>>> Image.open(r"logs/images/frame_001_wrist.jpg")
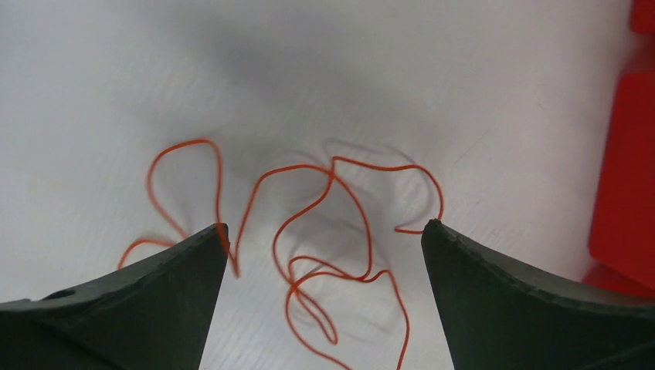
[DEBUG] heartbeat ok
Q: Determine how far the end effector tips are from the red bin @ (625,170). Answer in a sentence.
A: The fingertips are 0.154 m from the red bin @ (625,170).
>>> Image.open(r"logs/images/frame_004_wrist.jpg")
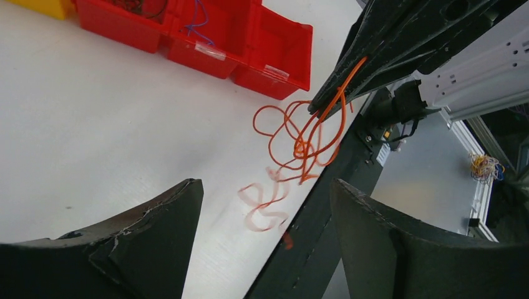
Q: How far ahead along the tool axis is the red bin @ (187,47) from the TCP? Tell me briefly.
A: 0.283 m forward.
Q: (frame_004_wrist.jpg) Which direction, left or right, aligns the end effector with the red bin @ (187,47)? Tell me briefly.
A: Left, I think.
